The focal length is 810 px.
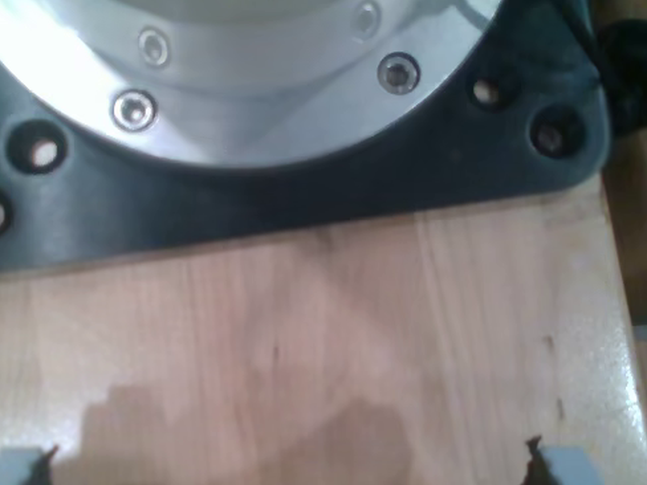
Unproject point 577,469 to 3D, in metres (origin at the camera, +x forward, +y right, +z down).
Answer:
(0.118, 0.036, 0.033)

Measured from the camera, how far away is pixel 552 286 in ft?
0.59

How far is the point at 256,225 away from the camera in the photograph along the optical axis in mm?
157

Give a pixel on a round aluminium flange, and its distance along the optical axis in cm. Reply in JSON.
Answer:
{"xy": [253, 70], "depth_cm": 11.7}

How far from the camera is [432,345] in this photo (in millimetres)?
177

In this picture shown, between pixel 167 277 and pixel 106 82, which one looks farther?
pixel 167 277

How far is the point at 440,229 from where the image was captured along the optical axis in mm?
180

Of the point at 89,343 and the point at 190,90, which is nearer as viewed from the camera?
the point at 190,90

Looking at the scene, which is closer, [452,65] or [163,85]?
[163,85]

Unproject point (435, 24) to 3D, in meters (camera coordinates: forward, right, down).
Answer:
(0.131, 0.018, -0.035)

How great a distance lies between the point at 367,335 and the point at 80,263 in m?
0.06

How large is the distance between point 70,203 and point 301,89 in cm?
6.5

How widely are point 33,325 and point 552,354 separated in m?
0.11

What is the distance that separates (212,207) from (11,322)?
0.05m

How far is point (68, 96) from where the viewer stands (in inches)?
6.21

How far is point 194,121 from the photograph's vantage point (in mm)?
148

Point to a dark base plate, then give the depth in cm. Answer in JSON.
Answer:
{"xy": [281, 208], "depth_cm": 16.1}

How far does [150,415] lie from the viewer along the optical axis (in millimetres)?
172

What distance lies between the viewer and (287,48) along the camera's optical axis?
0.11 metres
